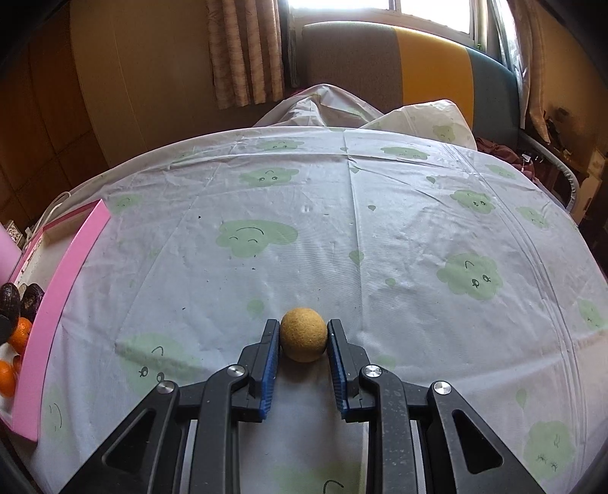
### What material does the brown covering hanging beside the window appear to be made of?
Fabric

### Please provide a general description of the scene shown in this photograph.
A black two-jaw gripper holds a small, round, tan object above a broad surface draped in a white cover with green cloud-like designs. A pink-edged tray containing orange and dark items sits at the left. A padded panel in brown, yellow and grey stands beneath a curtained window in the background.

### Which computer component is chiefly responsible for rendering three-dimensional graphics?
The graphics processing unit (GPU)

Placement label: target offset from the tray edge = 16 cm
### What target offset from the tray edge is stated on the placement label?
16 cm

### The table @ (380, 236): more than 30cm from the lens or not?
No

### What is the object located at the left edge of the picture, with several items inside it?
It is a tray or box with pink sides.

